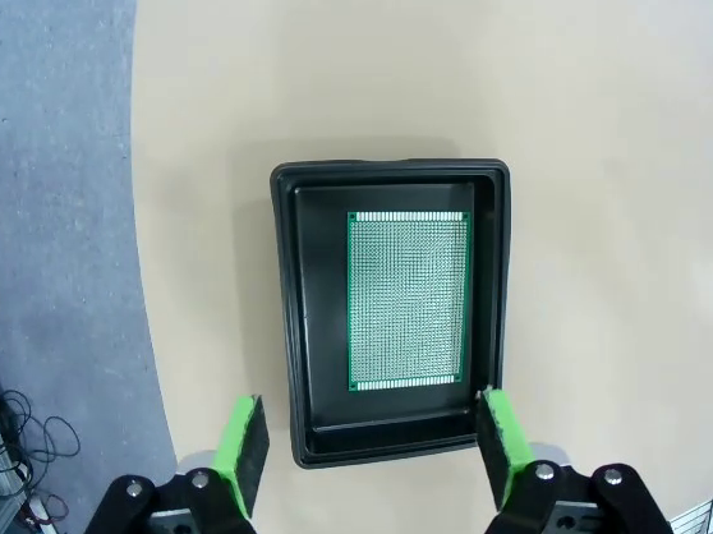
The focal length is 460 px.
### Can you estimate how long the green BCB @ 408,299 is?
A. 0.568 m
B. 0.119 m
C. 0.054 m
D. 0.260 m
B

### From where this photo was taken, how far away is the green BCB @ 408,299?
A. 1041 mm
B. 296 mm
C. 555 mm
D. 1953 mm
B

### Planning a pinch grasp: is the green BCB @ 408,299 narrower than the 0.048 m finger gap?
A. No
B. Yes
A

